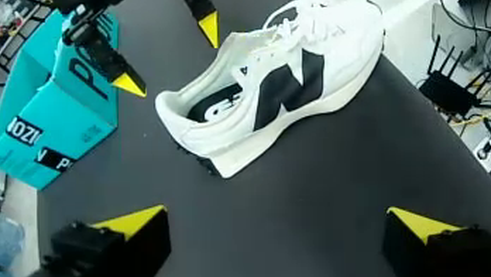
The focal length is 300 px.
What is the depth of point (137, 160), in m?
0.42
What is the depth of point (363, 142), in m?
0.32
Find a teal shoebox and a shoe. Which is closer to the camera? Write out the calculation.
Teal shoebox: at (57, 112), depth ≈ 39.7 cm
Shoe: at (280, 74), depth ≈ 30.2 cm
Depths: 30.2 < 39.7
Closer to the camera: shoe
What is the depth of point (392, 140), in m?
0.30
